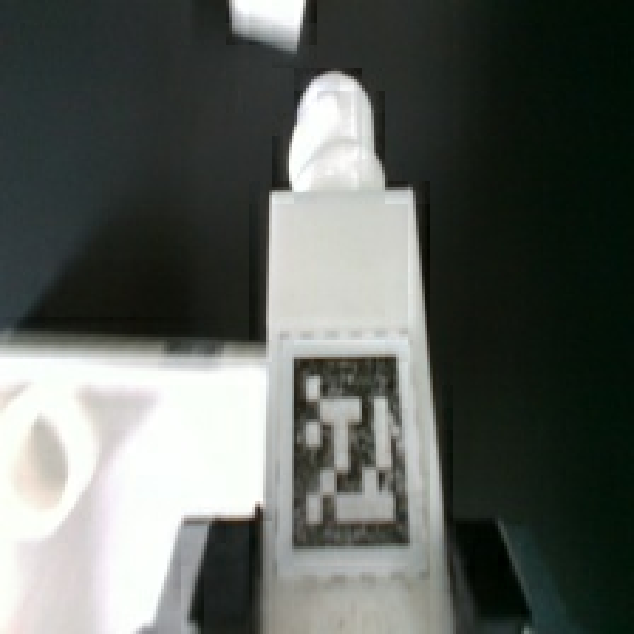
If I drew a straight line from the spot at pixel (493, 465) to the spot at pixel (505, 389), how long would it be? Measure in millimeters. It's about 23 mm.
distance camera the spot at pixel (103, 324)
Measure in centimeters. Depth: 20.1 cm.
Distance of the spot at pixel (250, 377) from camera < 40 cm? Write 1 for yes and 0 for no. 1
